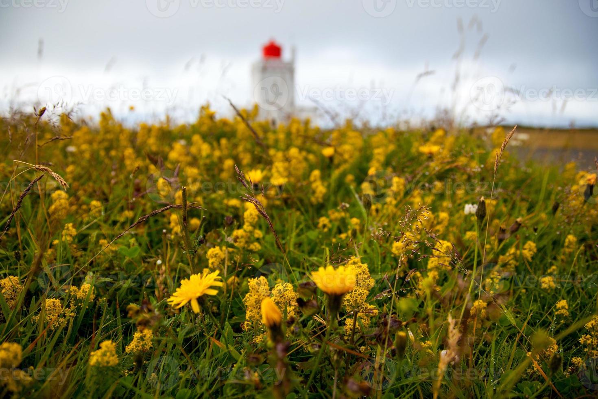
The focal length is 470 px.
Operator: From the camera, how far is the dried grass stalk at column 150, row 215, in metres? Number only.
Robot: 0.316
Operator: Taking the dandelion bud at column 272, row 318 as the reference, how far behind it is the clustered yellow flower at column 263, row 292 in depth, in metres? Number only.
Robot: 0.079
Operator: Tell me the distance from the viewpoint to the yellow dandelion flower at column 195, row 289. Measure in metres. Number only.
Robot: 0.296
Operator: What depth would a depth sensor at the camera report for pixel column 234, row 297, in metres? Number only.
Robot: 0.421
